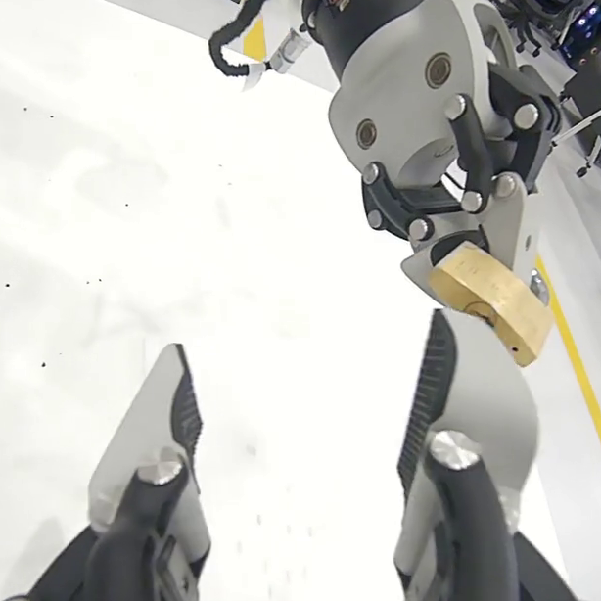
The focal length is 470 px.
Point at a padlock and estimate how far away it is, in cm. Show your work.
Pixel: (493, 299)
Edges: (442, 259), (545, 342)
Apparent span = √((545 - 442)² + (342 - 259)²) = 132 px
True span ≈ 4.7 cm
Distance = focal length × true span / apparent span = 470 × 4.7 / 132 = 16.7 cm
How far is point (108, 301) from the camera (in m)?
0.36
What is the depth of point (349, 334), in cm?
44.7
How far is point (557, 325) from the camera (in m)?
2.08
